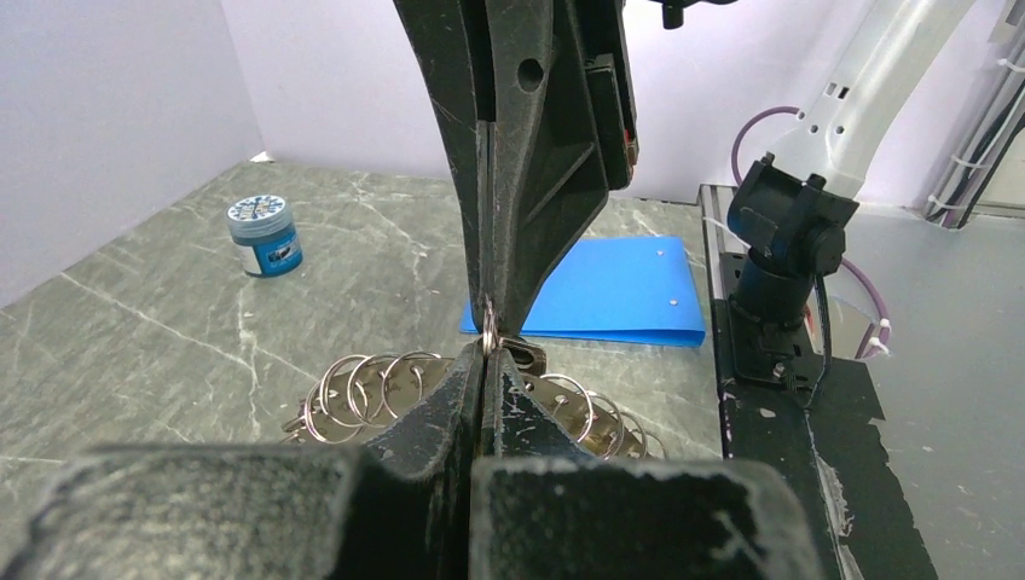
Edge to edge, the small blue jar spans 62 mm.
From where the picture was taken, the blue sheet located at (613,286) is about 529 mm away.
